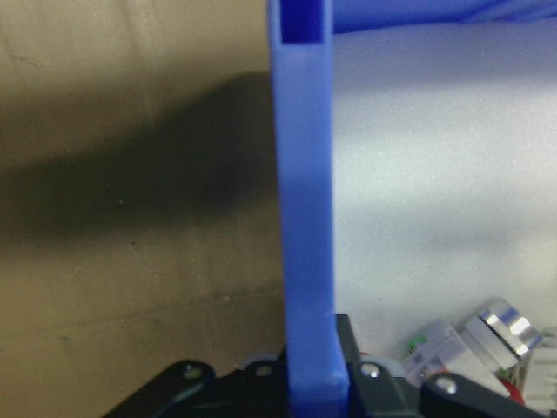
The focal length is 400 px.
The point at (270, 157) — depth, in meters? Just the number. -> 0.249
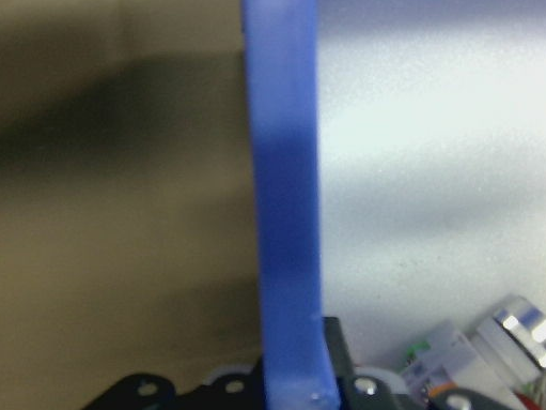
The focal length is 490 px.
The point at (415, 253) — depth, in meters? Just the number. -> 0.213
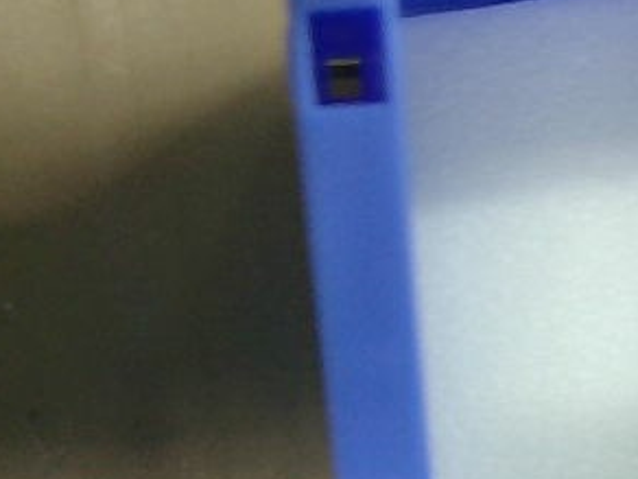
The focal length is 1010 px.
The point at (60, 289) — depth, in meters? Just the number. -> 0.258
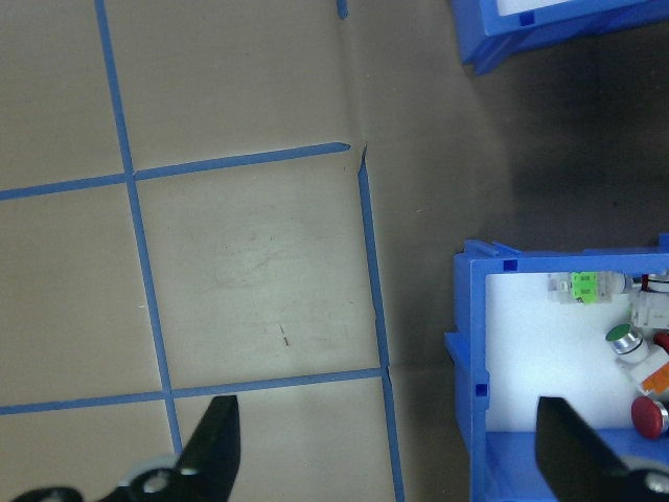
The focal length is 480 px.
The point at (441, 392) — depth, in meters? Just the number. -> 0.516
